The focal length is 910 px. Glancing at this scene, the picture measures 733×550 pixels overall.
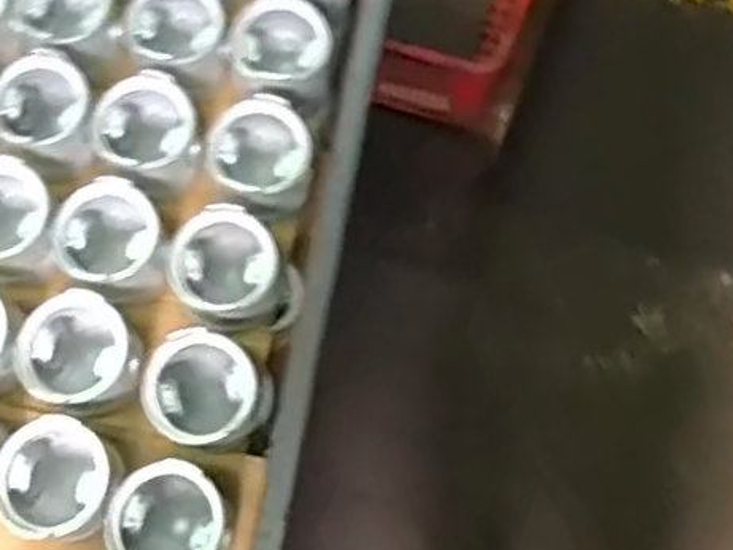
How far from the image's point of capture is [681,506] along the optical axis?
4.192 feet

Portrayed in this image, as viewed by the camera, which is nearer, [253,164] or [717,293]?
[253,164]

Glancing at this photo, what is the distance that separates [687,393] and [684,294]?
0.451ft

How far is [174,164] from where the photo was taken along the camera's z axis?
30.72 inches

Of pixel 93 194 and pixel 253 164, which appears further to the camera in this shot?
pixel 253 164

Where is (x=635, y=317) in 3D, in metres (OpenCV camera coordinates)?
(0.382, 0.059, 1.338)

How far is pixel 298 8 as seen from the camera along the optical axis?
2.593ft

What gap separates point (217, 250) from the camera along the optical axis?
0.761 metres

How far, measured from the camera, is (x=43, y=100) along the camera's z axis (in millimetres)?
790

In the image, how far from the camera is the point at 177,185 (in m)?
0.793

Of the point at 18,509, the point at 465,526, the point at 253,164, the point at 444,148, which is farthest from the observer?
the point at 444,148

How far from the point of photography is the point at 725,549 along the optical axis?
1.260 m

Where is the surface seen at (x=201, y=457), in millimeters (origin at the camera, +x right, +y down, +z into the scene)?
(-133, 145, 731)

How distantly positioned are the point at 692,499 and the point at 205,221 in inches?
34.05

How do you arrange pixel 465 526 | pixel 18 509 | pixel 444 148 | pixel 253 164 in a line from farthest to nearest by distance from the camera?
1. pixel 444 148
2. pixel 465 526
3. pixel 253 164
4. pixel 18 509

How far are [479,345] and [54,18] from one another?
794 mm

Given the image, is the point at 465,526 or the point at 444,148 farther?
the point at 444,148

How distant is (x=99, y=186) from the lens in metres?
0.717

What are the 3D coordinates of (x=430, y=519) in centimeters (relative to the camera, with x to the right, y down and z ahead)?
(8.1, 31.8, 121.7)

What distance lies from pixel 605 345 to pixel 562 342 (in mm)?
60

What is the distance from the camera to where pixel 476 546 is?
121.6 centimetres

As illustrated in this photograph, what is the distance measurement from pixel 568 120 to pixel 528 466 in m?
0.508

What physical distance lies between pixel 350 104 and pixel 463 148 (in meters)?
0.715
